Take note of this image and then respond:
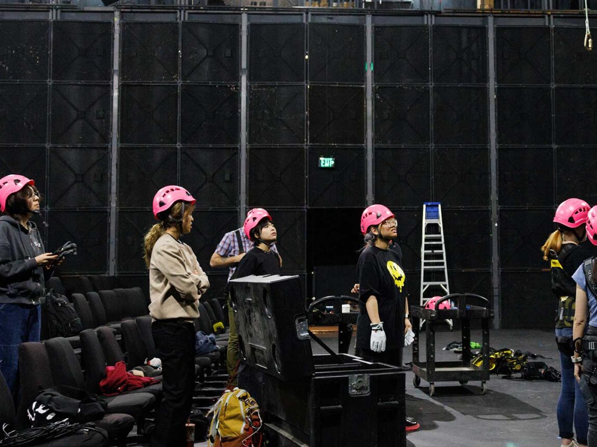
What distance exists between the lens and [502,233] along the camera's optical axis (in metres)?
15.3

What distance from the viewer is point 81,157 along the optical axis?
15625 mm

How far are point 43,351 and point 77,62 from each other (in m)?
11.4

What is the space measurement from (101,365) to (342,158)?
969cm

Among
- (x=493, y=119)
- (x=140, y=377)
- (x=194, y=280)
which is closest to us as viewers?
(x=194, y=280)

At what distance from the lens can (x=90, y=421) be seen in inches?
193

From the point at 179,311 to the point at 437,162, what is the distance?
35.2ft

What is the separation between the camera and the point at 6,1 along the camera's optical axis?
17.5 m

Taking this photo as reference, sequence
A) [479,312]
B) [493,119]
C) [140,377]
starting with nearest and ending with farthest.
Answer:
[140,377] < [479,312] < [493,119]

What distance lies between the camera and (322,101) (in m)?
15.6

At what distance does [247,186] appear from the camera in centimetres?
1548

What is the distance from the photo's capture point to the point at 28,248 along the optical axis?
5.66 m

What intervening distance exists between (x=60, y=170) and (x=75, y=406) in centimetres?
1157

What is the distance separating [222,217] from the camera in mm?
15455

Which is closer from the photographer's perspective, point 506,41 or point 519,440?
point 519,440

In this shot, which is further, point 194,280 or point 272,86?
point 272,86

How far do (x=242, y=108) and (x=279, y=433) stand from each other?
10482mm

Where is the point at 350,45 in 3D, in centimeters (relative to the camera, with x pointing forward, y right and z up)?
(1568, 104, 354)

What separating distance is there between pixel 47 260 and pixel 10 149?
10833 millimetres

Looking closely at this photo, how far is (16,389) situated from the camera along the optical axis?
5481 mm

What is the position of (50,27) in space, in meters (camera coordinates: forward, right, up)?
(15.76, -4.66, 3.77)

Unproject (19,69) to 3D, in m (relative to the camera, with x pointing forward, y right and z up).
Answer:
(15.73, -5.20, 2.93)

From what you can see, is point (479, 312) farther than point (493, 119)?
No
